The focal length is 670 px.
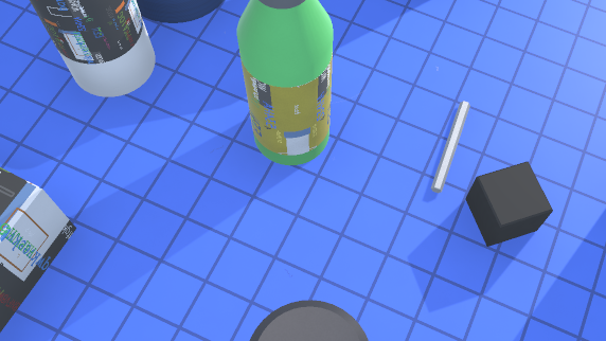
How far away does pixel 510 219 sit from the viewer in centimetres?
40.3

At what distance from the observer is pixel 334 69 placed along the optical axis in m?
0.50

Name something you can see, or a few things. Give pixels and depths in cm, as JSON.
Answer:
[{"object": "block", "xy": [508, 203], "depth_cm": 40.7}, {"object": "bottle", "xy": [286, 57], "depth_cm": 35.8}]

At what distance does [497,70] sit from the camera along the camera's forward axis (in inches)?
19.51

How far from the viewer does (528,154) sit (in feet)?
1.52

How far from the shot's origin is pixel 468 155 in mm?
464

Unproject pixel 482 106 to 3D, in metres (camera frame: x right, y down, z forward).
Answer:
(0.130, -0.046, 0.482)

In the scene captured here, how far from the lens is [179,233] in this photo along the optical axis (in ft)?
1.45

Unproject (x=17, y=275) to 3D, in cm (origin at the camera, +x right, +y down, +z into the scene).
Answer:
(-16.7, 6.2, 40.5)

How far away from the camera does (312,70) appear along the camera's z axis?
37.0 cm

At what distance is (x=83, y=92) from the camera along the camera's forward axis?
0.49 m
